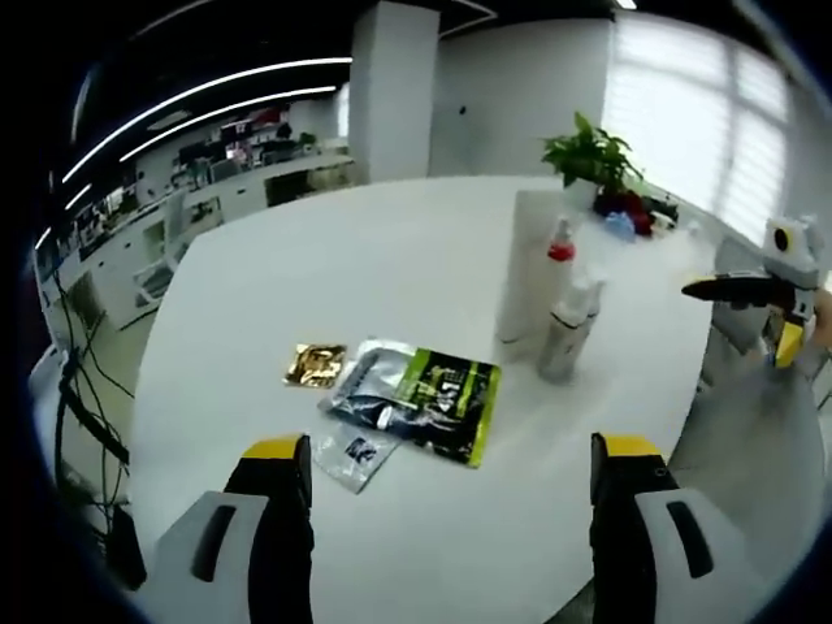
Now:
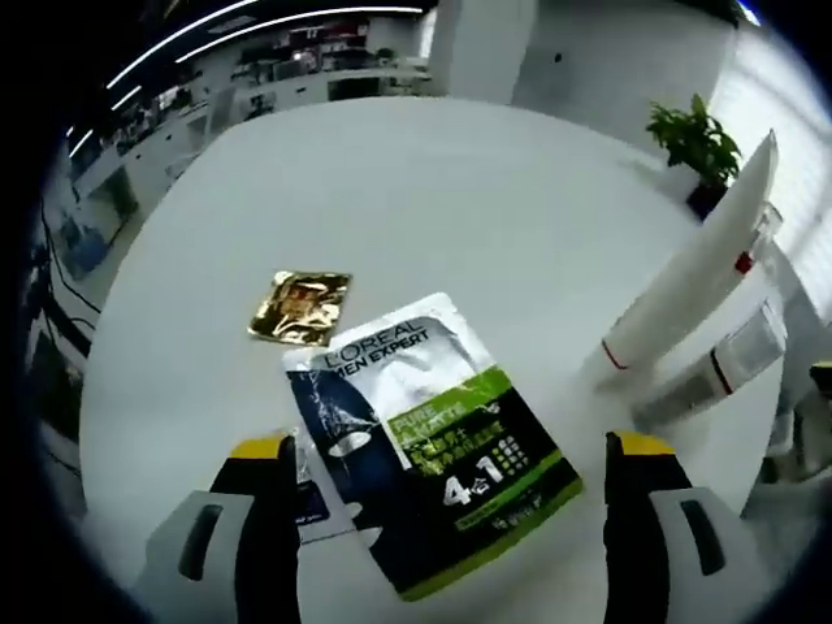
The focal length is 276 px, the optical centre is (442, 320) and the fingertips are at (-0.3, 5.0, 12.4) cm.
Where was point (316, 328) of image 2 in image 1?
[327, 377]
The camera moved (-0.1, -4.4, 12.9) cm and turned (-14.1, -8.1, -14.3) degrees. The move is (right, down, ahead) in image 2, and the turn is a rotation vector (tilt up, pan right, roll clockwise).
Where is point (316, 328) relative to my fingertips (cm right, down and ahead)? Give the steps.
Match in image 1: (327, 377)
Lens distortion: too large to triangulate
Estimated depth ≈ 16.6 cm
Right of the camera ≈ -8.2 cm
Down from the camera ≈ 0.5 cm
From the fingertips = (right, down, depth) - fingertips = (-8.2, 0.5, 16.6) - (-0.3, 5.0, 12.4) = (-7.9, -4.5, 4.2) cm
Between the fingers? no
